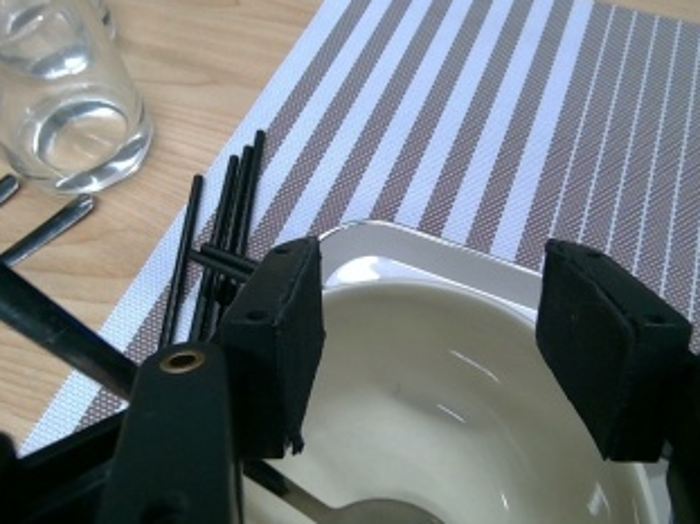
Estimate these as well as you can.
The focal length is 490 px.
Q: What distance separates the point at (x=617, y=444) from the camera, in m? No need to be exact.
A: 0.07
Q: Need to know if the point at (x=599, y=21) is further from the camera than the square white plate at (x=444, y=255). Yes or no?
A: Yes.
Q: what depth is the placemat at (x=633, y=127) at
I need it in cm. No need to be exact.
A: 24
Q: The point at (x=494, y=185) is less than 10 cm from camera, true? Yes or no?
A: No.
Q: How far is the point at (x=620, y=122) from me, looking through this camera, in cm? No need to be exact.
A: 24
